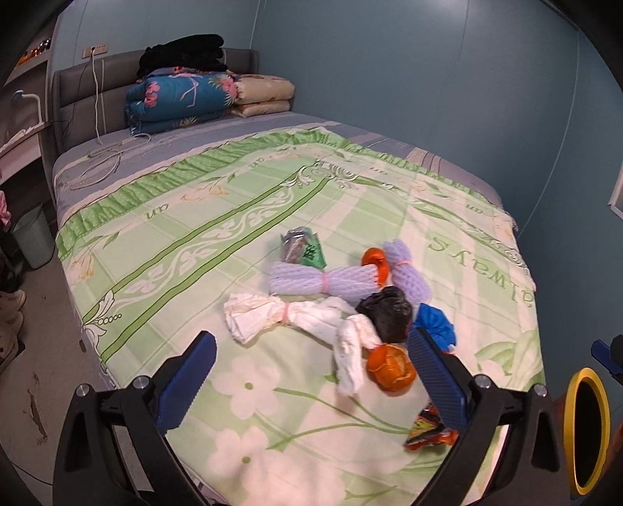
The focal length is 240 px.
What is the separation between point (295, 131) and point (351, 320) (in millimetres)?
1019

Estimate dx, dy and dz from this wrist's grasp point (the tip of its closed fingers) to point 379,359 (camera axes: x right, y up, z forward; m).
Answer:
(0.074, -0.069, 0.111)

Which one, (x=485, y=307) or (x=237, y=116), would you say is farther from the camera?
(x=237, y=116)

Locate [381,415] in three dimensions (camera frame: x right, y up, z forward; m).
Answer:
(0.077, -0.164, 0.216)

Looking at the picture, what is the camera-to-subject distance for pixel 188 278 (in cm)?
31.7

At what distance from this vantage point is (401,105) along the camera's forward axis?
1.308 m

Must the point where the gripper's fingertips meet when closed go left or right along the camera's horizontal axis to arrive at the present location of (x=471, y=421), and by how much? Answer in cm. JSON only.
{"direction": "right", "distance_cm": 4.8}

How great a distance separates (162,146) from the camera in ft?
2.584

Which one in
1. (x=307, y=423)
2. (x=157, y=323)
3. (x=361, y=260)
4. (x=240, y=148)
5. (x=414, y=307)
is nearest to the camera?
(x=307, y=423)

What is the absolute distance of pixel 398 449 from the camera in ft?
0.601

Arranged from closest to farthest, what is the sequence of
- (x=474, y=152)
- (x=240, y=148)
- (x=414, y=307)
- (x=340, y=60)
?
(x=414, y=307) → (x=240, y=148) → (x=474, y=152) → (x=340, y=60)

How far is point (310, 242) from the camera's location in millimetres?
371

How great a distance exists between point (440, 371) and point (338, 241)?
14.98 inches

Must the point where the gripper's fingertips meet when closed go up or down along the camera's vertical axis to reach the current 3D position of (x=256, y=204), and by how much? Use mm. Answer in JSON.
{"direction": "up", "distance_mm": 168}

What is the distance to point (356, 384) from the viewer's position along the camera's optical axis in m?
0.194

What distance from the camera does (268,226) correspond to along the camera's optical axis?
450mm

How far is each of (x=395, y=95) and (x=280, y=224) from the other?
1519 millimetres

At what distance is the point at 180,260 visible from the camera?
13.45 inches

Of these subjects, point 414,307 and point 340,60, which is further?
point 340,60

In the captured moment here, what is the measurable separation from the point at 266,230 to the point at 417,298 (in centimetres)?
29.1

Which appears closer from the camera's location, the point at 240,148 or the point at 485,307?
the point at 485,307

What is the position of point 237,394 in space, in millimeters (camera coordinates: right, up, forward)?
(-77, -135, 214)

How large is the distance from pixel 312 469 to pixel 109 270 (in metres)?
0.399

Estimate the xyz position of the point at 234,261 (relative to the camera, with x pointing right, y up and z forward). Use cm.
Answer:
(-12.0, 0.5, 36.4)

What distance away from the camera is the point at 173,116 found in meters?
0.957

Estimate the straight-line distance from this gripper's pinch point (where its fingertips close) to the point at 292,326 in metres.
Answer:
0.167

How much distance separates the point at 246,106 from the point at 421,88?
119.7cm
